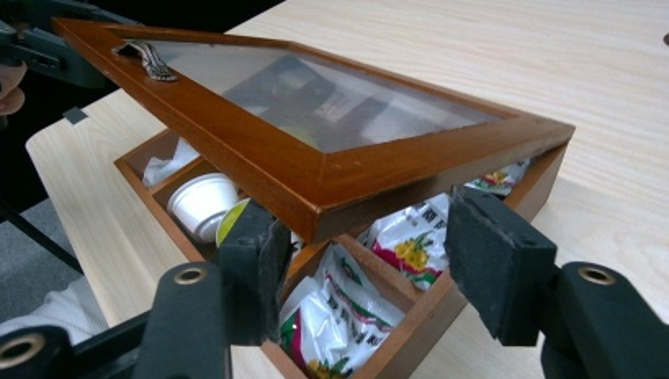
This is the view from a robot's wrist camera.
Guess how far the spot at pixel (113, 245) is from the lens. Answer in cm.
29.1

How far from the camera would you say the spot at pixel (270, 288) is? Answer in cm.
7.6

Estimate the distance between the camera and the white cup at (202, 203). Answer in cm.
23.9

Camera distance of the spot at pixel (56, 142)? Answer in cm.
43.2

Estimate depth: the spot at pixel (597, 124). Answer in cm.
27.6

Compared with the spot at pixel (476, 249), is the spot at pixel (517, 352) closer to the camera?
No.

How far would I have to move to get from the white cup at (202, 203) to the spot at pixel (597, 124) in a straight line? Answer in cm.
30.5

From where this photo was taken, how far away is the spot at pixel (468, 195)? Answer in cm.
9.0

